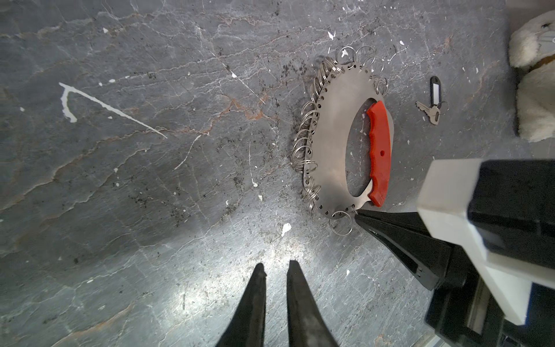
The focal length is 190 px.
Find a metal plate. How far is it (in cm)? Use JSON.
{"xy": [342, 98], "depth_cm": 22.4}
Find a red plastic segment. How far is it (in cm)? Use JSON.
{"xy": [380, 142], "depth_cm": 23.2}
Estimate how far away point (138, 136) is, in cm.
14.5
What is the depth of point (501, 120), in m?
0.382
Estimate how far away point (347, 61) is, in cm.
23.0
